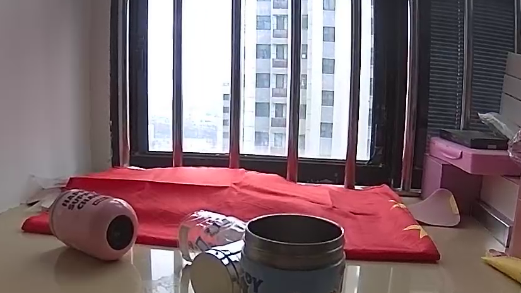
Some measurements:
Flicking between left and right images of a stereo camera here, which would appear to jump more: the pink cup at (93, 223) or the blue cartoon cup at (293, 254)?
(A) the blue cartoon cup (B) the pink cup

(A) the blue cartoon cup

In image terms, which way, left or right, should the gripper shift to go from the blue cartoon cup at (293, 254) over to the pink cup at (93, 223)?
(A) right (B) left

(B) left

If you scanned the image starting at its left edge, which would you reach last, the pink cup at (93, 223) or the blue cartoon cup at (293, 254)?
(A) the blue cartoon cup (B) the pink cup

(A) the blue cartoon cup

